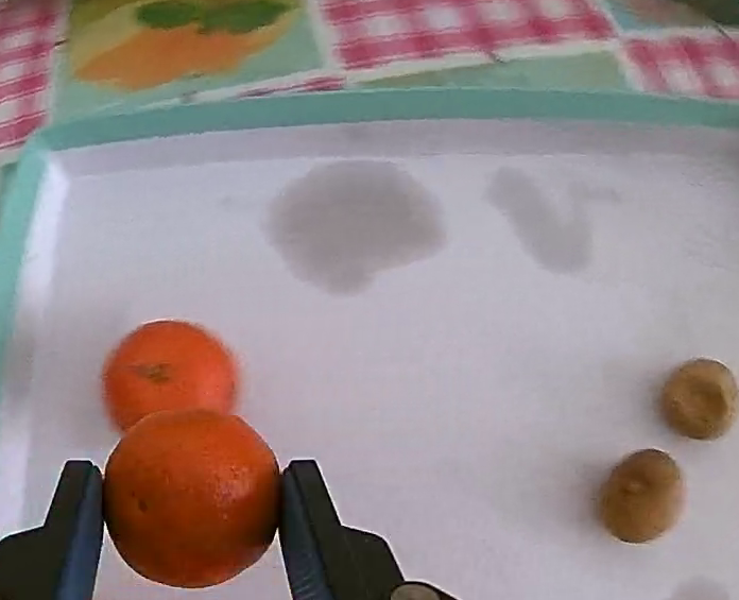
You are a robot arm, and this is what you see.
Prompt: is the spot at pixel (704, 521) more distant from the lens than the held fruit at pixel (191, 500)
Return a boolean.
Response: True

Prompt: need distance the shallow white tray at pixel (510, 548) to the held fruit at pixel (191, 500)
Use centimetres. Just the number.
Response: 11.6

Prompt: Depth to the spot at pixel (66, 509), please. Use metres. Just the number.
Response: 0.088

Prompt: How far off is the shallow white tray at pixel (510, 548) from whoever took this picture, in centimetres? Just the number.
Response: 18.2

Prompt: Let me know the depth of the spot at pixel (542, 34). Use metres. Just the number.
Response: 0.253

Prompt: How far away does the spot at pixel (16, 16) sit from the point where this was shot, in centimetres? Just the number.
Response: 27.8

